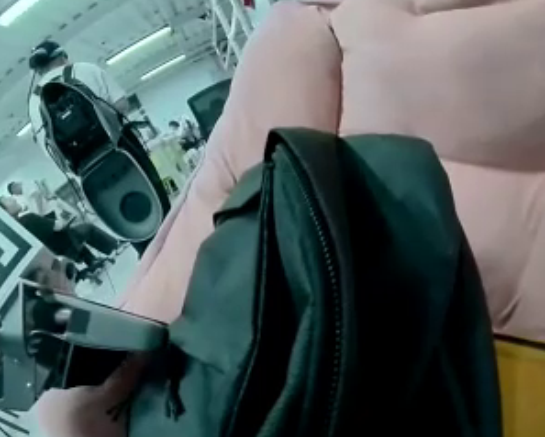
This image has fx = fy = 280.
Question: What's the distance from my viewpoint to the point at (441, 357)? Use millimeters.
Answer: 89 mm or so.

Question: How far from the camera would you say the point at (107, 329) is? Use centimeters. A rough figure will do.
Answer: That's 21 cm.

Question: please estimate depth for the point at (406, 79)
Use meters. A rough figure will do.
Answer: It's roughly 0.25 m from the lens.

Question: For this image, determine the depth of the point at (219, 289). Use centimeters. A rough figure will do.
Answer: It's about 20 cm away.

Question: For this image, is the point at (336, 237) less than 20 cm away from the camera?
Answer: Yes

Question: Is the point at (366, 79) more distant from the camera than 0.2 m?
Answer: Yes

